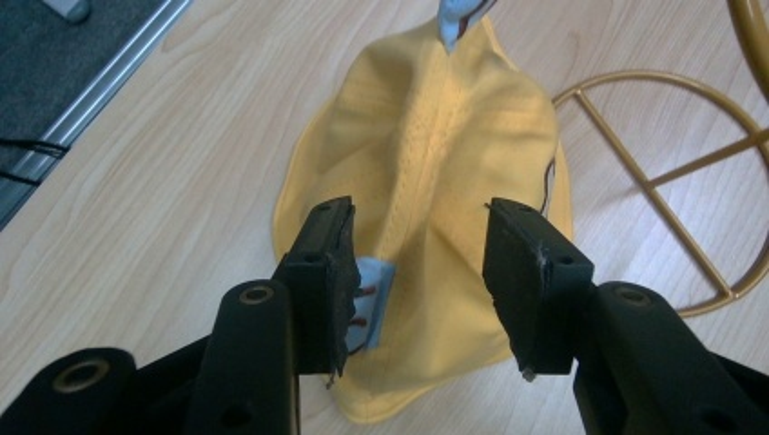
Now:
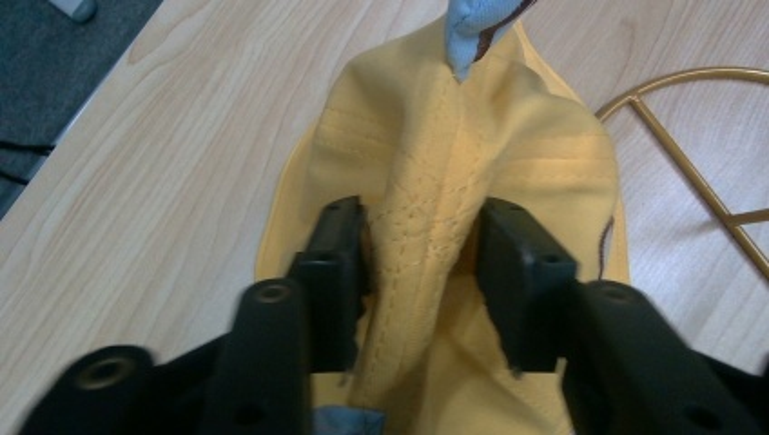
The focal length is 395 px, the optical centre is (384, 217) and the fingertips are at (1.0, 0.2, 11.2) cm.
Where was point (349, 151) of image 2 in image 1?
[364, 110]
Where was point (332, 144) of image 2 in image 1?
[351, 106]
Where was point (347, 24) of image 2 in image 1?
[351, 26]
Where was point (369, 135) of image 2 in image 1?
[379, 97]
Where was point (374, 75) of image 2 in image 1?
[387, 51]
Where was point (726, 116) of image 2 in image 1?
[646, 108]
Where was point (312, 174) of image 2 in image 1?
[333, 132]
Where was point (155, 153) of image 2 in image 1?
[185, 126]
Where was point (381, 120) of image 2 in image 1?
[389, 86]
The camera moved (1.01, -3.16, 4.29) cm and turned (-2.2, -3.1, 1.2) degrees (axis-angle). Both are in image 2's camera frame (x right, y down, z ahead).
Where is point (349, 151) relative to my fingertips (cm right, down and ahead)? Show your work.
Same point in image 1: (364, 110)
Lens distortion: small
Corrected for the turn = (364, 110) rotated by (2.2, 3.1, -1.2) degrees = (383, 94)
Disparity in y = 94 − 151 = -57 px
Pixels from centre = 94 − 217 = -123 px
Depth = (focal length × move down − pixels from centre × move ahead) ÷ disparity = (395 × (-3.16) − (-123) × 4.29) ÷ (-57) = (-1248.2 − (-527.67)) ÷ (-57) = -720.53 ÷ (-57) = 12.6 cm
Right of the camera = (x − centre x) × depth ÷ focal length = (349 − 384) × 12.6 ÷ 395 = -1.1 cm
Down from the camera = (y − centre y) × depth ÷ focal length = (151 − 217) × 12.6 ÷ 395 = -2.1 cm
Offset = (right, down, depth) − fingertips = (-1.1, -2.1, 12.6) − (1.0, 0.2, 11.2) = (-2.1, -2.3, 1.4) cm
Between the fingers? no
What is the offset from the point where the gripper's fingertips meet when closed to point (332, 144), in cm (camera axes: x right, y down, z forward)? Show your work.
Same point in image 1: (351, 106)
Lens distortion: small
Corrected for the turn = (351, 106) rotated by (2.2, 3.1, -1.2) degrees = (370, 90)
Disparity in y = 90 − 144 = -54 px
Pixels from centre = 90 − 217 = -127 px
Depth = (focal length × move down − pixels from centre × move ahead) ÷ disparity = (395 × (-3.16) − (-127) × 4.29) ÷ (-54) = (-1248.2 − (-544.83)) ÷ (-54) = -703.37 ÷ (-54) = 13.0 cm
Right of the camera = (x − centre x) × depth ÷ focal length = (332 − 384) × 13.0 ÷ 395 = -1.7 cm
Down from the camera = (y − centre y) × depth ÷ focal length = (144 − 217) × 13.0 ÷ 395 = -2.4 cm
Offset = (right, down, depth) − fingertips = (-1.7, -2.4, 13.0) − (1.0, 0.2, 11.2) = (-2.7, -2.6, 1.8) cm
Between the fingers? no
